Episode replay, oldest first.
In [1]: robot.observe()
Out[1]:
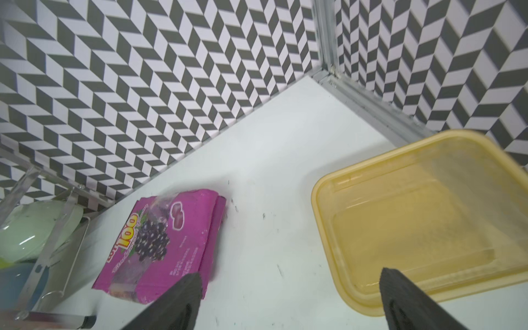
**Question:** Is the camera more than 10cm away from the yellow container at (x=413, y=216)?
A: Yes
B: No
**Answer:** A

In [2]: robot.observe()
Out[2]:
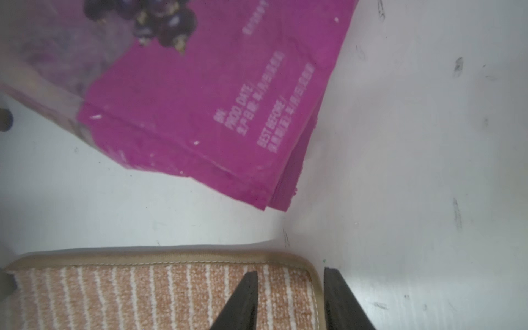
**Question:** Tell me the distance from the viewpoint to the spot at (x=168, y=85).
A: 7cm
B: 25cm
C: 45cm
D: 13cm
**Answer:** A

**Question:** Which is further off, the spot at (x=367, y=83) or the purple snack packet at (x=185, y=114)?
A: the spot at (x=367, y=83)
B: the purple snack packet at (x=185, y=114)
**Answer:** A

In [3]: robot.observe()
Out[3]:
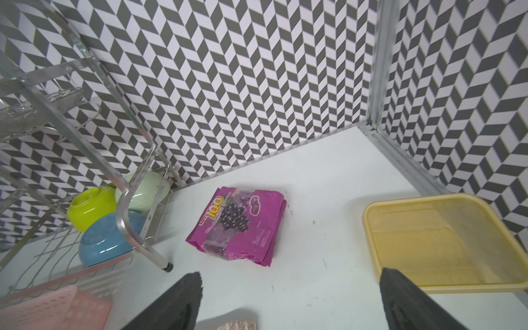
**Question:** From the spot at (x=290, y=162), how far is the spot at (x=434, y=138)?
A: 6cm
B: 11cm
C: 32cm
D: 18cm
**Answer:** C

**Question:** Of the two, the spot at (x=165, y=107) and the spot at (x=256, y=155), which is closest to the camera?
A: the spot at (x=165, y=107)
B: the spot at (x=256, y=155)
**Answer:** A

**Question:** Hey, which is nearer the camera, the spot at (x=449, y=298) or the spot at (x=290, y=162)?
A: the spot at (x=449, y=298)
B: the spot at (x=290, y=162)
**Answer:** A

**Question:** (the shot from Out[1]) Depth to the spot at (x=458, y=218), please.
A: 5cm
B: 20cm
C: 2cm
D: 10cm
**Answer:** B

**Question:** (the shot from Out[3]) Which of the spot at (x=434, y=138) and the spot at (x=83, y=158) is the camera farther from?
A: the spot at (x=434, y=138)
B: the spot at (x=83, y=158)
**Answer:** B

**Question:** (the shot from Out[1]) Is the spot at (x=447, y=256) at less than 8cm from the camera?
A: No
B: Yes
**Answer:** A

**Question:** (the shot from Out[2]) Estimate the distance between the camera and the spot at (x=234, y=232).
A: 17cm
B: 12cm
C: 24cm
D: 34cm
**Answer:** B

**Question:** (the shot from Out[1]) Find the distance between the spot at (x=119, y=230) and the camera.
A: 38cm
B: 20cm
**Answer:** A

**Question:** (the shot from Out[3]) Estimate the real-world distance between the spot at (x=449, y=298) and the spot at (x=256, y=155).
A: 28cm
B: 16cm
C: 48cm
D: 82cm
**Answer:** C

